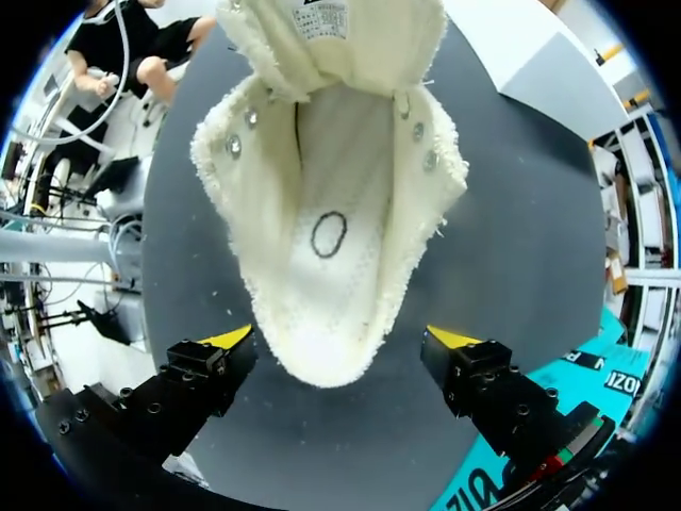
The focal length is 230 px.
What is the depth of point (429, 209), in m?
0.076
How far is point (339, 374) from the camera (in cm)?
11.6
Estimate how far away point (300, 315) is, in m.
0.147
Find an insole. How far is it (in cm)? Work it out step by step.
Pixel: (346, 138)
Edges: (296, 226), (382, 234)
Size in pixels = √((382 − 296)² + (234 − 226)²) = 86 px
Actual size ≈ 5.9 cm
Distance from the camera = focal length × actual size / size in pixels = 230 × 5.9 / 86 = 15.8 cm
